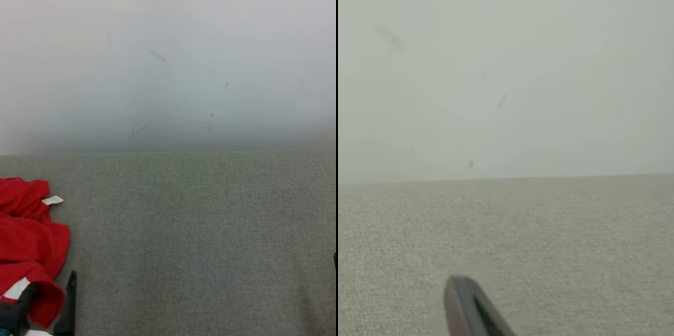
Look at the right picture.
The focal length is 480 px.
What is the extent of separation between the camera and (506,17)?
657mm

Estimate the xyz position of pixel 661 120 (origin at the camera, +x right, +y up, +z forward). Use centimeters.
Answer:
(21.8, 6.7, 82.9)

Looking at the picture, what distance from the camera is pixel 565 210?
38.2cm

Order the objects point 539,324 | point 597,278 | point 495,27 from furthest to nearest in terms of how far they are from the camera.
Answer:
point 495,27
point 597,278
point 539,324

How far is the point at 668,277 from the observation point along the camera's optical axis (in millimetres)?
317

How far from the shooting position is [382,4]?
582 millimetres

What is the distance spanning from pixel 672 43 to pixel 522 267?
0.567 m

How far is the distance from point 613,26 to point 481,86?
0.613ft

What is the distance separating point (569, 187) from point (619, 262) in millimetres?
120

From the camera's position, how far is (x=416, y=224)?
32.4 cm

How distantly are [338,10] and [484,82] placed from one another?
21.8 centimetres

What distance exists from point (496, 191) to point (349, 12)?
0.318 meters

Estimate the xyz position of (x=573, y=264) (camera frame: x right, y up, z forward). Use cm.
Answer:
(3.9, -5.8, 30.9)

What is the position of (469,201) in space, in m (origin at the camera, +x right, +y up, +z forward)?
(-0.026, -0.025, 0.370)

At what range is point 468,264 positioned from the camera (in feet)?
0.946

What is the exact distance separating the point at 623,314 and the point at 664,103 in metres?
0.589

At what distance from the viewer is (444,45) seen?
63.5cm

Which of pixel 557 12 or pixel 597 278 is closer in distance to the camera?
pixel 597 278

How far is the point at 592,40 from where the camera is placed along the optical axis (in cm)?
72.2

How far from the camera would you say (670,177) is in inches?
20.03

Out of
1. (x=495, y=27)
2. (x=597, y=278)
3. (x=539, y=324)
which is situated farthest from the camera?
(x=495, y=27)
